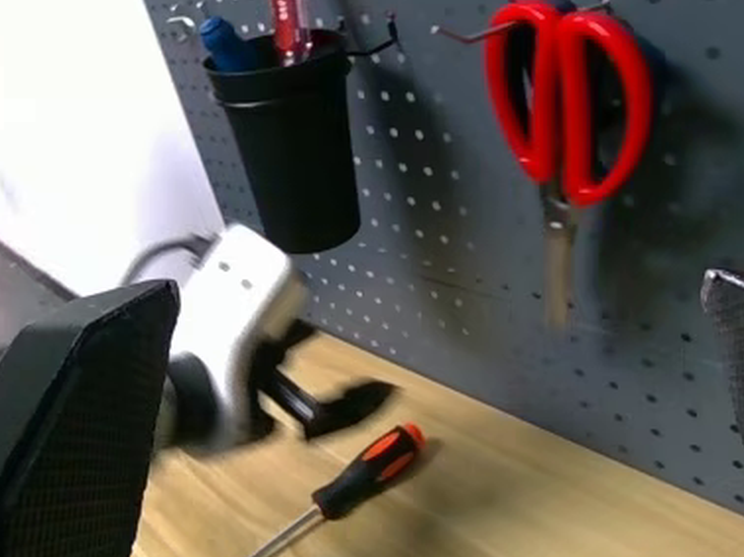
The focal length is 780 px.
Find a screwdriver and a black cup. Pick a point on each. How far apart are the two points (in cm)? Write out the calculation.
Screwdriver: pixel (374, 471), depth ≈ 50.6 cm
Black cup: pixel (288, 109), depth ≈ 42.1 cm
Difference across the image ≈ 22.6 cm
Depth difference = 50.6 - 42.1 = 8.5 cm
Total distance = sqrt(difference across the image^2 + depth difference^2) = sqrt(22.6^2 + 8.5^2) = 24.1 cm
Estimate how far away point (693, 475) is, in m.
0.450
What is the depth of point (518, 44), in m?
0.344
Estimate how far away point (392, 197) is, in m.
0.538
